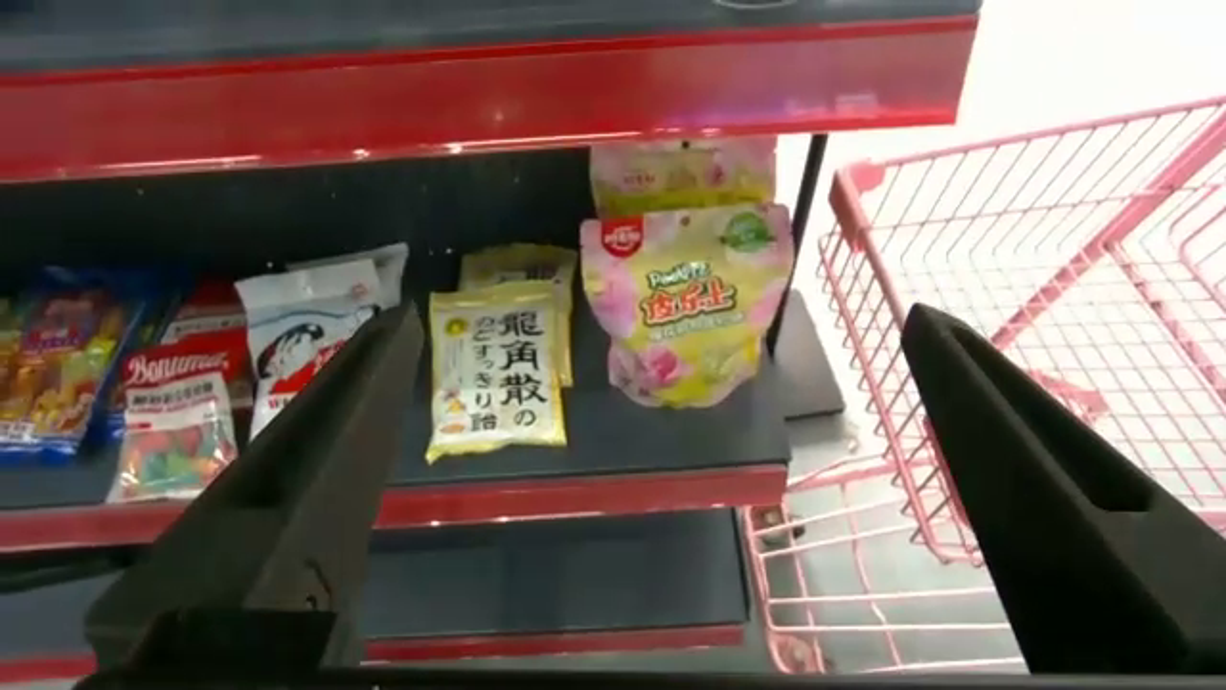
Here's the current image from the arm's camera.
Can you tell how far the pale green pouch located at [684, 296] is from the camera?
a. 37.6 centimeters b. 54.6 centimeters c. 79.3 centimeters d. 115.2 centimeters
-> b
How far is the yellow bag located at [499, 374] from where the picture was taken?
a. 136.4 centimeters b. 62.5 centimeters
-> b
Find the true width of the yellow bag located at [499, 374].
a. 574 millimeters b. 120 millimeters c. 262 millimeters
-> b
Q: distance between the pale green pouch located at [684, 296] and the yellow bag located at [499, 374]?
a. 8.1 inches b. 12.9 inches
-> a
